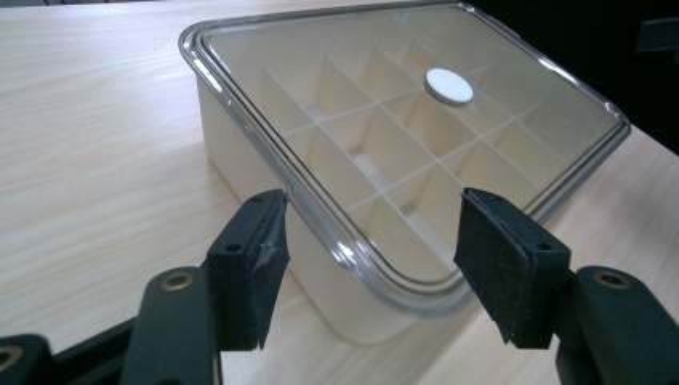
Give the pixel coordinates of any dividers. If it isn't there, say "N/A".
Answer:
(377, 161)
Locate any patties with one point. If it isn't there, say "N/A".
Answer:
N/A
Find the distance between point (258, 342) and the camera. (Unit: inches) Just the number.
Answer:
3
Work out how far the white disc at (449, 87) is from point (445, 201). (Unit: inches) Just the number. If it isn't there, say "N/A".
Answer:
3
